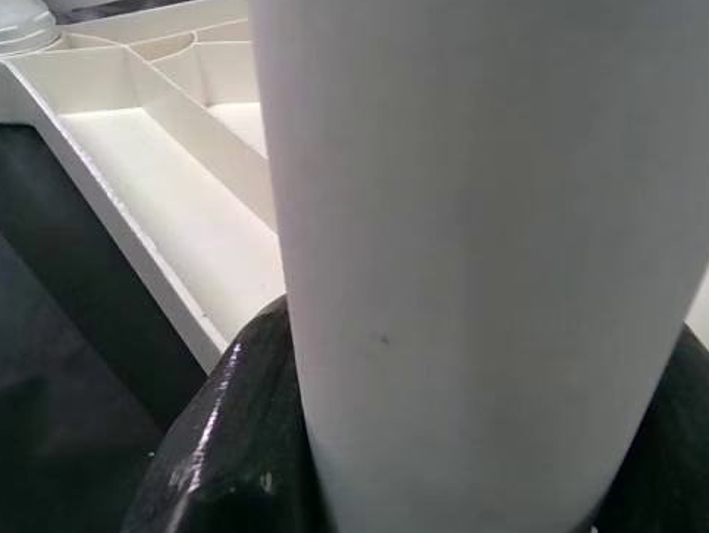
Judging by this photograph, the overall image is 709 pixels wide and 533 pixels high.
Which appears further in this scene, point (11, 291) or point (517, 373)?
point (11, 291)

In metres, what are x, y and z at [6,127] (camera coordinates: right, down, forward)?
(-0.192, -0.077, 0.336)

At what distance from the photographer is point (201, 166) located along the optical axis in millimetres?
268

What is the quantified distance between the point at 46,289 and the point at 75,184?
0.248 feet

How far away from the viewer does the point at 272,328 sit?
71 millimetres

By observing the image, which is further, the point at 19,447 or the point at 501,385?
the point at 19,447

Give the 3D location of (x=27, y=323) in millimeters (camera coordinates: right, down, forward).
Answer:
(-107, 19, 203)

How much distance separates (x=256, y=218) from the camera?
22.9cm

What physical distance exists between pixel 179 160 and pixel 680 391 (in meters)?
0.253

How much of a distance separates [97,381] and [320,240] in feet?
0.486

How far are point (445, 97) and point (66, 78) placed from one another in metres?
0.327

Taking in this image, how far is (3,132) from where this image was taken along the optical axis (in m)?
0.329

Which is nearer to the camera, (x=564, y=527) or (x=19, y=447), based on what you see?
(x=564, y=527)

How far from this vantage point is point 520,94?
0.139ft

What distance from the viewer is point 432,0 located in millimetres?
41

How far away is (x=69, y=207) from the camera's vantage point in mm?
266

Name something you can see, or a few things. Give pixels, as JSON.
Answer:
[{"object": "leg", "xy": [505, 191]}]

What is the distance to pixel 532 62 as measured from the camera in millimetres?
41
